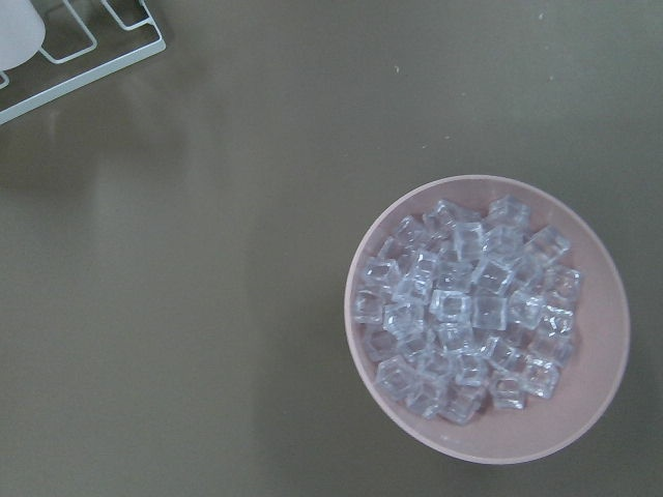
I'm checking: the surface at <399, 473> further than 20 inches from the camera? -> no
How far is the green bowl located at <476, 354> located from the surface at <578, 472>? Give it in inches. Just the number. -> green bowl not found
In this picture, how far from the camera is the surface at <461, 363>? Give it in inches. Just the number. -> 14.5
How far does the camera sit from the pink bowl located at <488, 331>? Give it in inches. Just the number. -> 14.6
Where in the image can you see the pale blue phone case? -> not in the image
